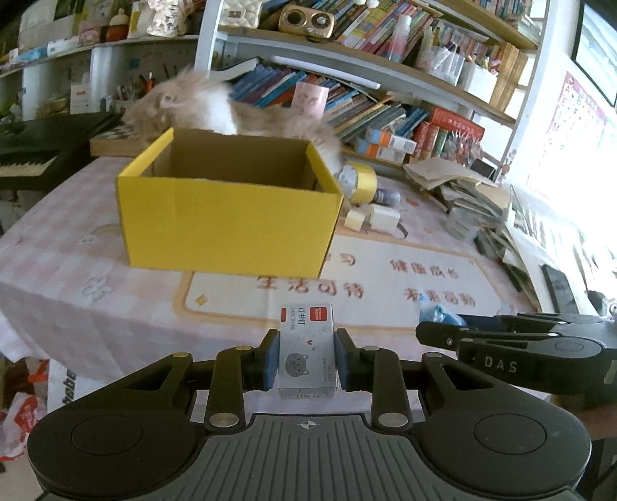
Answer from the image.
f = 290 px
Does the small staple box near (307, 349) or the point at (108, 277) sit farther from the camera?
The point at (108, 277)
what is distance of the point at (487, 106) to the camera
657 mm
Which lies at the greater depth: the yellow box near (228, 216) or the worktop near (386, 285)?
The worktop
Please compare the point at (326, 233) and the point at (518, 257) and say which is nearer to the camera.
The point at (326, 233)
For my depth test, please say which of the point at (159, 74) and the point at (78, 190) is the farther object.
The point at (159, 74)
